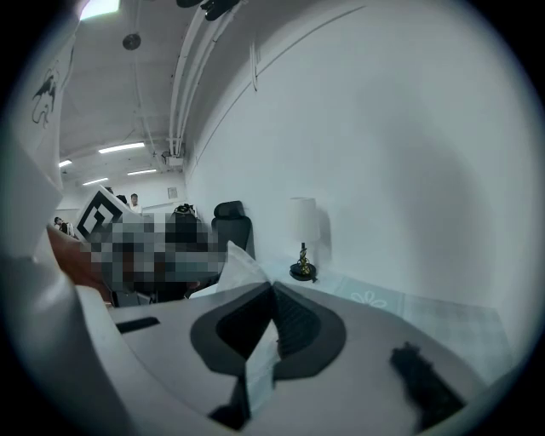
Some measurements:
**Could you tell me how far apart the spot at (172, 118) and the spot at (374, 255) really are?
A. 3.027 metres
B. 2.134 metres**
A. 3.027 metres

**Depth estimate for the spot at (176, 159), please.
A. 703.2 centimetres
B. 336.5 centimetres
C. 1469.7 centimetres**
B. 336.5 centimetres

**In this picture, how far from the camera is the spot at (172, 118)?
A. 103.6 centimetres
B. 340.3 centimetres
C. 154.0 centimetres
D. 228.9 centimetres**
C. 154.0 centimetres

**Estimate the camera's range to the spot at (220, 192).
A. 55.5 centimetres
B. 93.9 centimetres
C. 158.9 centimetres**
C. 158.9 centimetres

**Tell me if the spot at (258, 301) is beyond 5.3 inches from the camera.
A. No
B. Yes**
A. No

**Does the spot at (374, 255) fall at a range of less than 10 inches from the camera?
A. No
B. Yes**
A. No

